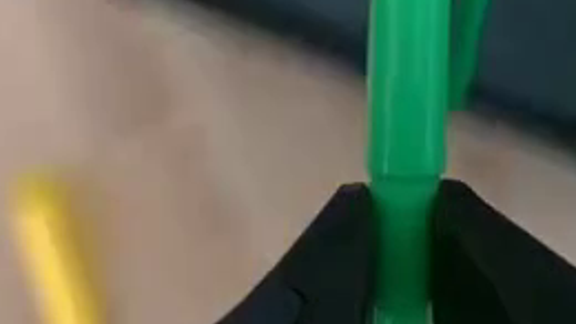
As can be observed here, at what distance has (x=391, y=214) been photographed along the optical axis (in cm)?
9.4

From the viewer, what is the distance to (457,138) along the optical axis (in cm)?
20.9

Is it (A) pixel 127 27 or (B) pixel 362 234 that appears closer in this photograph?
(B) pixel 362 234

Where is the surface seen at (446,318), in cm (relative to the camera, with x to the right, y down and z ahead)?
(2.0, 1.9, 9.1)

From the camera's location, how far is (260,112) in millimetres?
213

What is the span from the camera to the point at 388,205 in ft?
0.307

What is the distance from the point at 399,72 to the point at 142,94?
0.455 ft

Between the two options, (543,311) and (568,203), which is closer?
(543,311)

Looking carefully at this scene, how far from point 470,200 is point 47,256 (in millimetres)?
148

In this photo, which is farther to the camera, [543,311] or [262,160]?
[262,160]

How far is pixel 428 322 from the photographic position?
9.6 cm

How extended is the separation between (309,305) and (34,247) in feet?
0.534

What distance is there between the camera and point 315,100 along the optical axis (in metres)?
0.212

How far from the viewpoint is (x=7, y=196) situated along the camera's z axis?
22.1 cm

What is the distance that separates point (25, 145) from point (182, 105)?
0.049 m

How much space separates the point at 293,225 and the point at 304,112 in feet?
0.109

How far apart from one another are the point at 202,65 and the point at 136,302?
72mm

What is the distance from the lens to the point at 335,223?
0.090m

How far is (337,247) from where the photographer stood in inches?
3.27

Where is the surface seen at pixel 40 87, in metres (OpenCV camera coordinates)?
(-0.074, -0.023, 0.218)

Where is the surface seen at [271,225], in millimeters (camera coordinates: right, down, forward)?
(-5, 18, 215)
